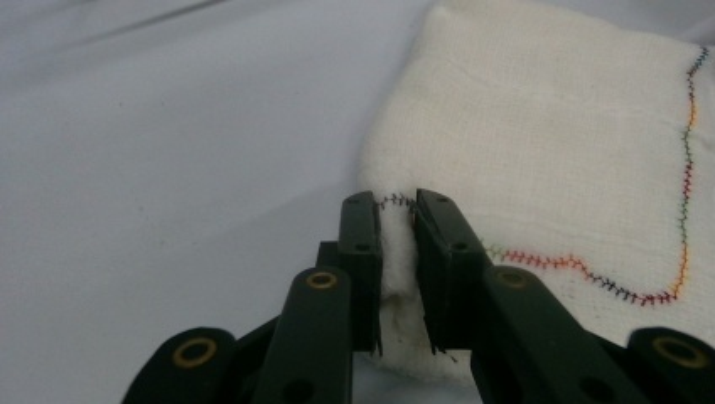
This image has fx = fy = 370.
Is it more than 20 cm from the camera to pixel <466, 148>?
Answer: No.
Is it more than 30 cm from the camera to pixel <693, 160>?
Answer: No.
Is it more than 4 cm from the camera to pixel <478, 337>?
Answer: Yes.
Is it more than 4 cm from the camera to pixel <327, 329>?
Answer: Yes.
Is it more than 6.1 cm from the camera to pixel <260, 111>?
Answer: Yes.
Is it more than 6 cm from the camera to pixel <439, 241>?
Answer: Yes.
